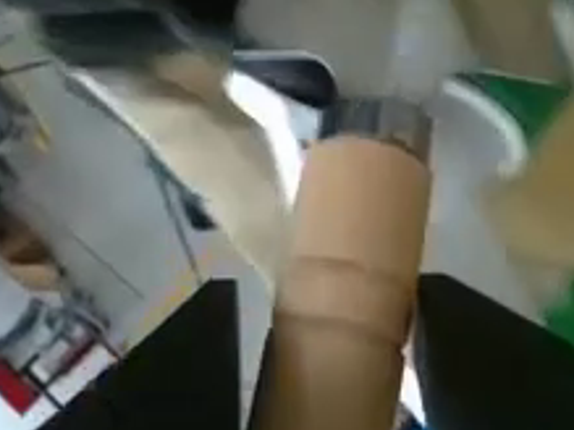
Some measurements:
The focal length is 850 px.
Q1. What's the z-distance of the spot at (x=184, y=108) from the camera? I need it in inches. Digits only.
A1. 8.2

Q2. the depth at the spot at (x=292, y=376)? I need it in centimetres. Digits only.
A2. 9.6

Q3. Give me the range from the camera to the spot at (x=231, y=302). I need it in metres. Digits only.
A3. 0.098

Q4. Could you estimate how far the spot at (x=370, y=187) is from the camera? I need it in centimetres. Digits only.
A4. 10.0

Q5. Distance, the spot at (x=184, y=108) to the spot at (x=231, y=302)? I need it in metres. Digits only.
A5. 0.119

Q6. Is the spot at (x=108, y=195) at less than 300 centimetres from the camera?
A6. no

